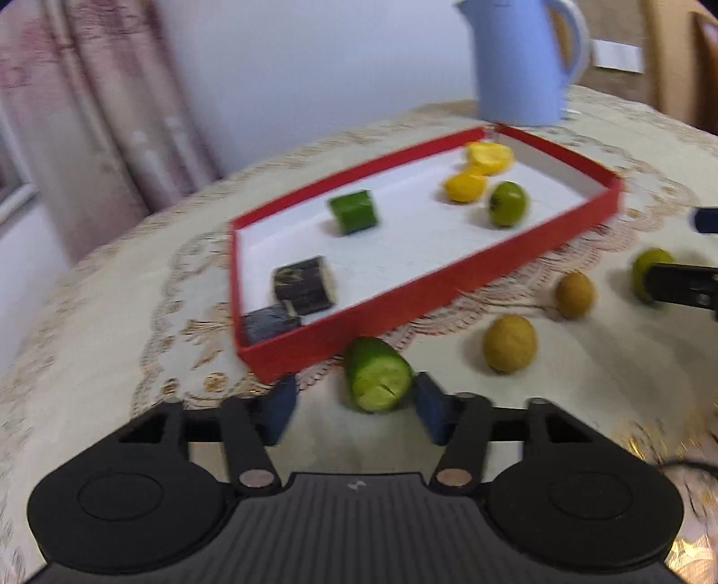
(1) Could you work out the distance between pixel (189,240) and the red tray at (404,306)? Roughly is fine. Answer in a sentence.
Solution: The real-world distance between pixel (189,240) and the red tray at (404,306) is approximately 34 cm.
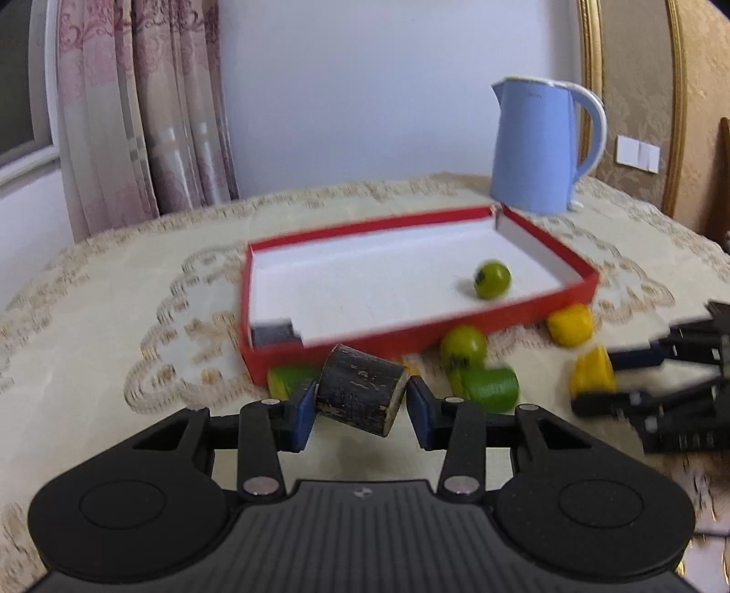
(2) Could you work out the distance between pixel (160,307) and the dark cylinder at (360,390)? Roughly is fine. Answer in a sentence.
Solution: The real-world distance between pixel (160,307) and the dark cylinder at (360,390) is approximately 29 cm.
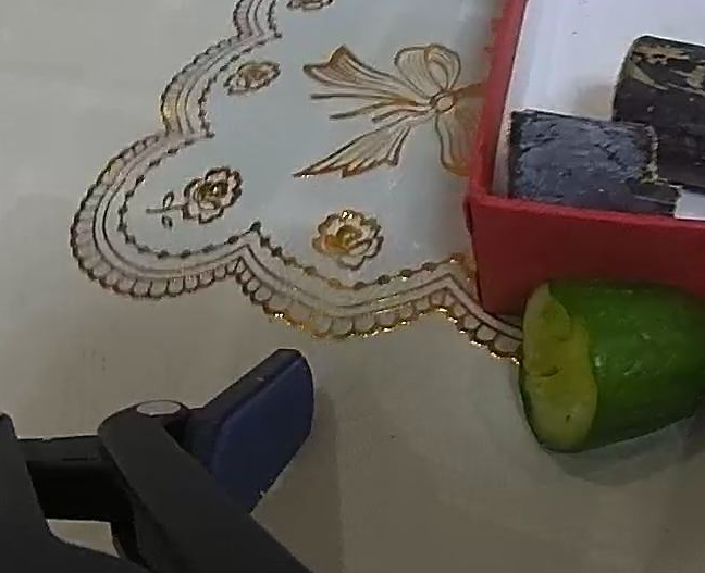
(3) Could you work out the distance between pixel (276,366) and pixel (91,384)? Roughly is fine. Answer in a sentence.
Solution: The real-world distance between pixel (276,366) and pixel (91,384) is approximately 7 cm.
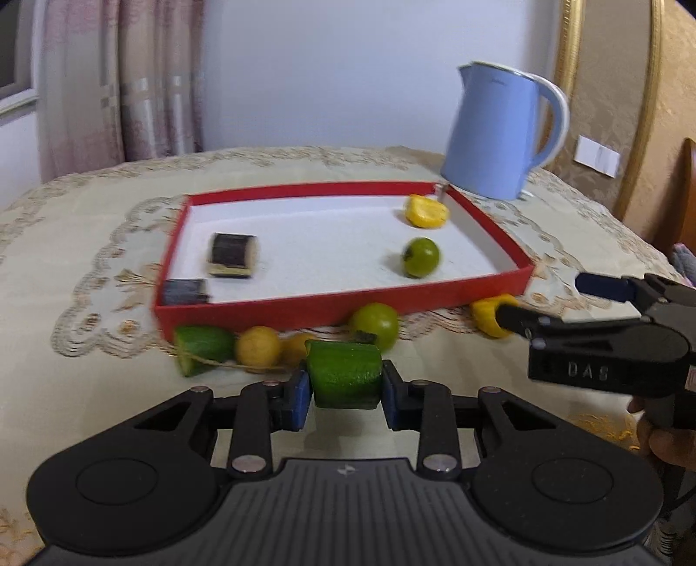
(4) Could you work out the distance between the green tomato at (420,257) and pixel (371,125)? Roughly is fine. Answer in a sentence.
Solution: The real-world distance between the green tomato at (420,257) and pixel (371,125) is approximately 106 cm.
